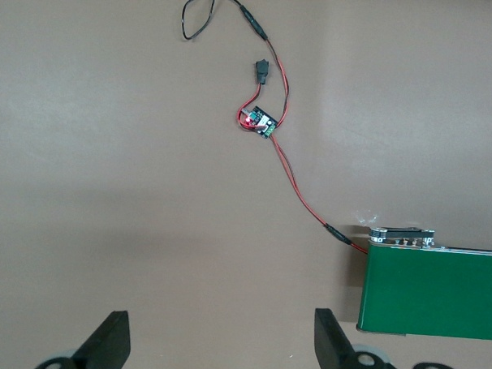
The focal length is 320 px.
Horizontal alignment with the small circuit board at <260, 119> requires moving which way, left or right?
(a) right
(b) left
(a)

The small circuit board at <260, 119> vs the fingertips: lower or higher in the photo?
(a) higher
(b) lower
(a)

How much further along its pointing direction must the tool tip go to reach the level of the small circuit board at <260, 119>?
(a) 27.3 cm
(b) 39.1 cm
(b)

